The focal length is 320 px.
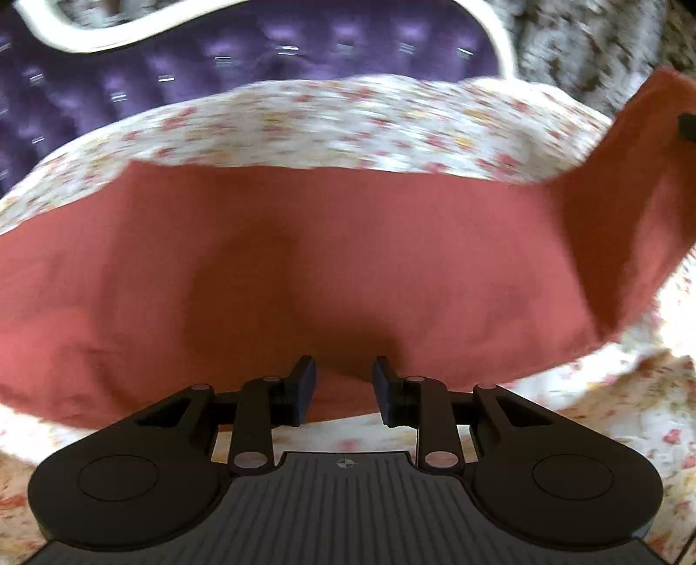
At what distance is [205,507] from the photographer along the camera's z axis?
0.145ft

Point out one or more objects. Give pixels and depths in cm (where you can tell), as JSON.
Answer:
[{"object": "pants", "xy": [331, 260]}, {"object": "floral bedspread", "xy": [348, 125], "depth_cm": 32.3}]

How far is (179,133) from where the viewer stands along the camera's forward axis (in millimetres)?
331

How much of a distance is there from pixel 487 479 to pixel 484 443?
0.023 metres

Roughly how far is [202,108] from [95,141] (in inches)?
8.10

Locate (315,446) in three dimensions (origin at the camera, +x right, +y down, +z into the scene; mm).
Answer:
(-15, 81, 146)

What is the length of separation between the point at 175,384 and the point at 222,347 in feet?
0.120

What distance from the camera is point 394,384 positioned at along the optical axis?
0.098 metres

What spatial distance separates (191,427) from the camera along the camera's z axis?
6.7 cm

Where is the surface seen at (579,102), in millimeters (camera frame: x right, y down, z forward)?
(493, -388, 451)

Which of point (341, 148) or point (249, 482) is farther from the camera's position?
point (341, 148)

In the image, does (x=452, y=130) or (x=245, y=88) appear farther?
(x=245, y=88)

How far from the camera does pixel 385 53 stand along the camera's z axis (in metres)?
0.408

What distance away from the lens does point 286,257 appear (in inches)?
7.94

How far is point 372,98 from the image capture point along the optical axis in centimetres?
37.5

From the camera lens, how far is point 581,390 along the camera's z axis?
16.4cm

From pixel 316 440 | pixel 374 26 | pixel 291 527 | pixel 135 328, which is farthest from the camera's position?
pixel 374 26

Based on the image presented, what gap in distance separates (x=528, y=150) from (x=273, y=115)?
1.010 feet
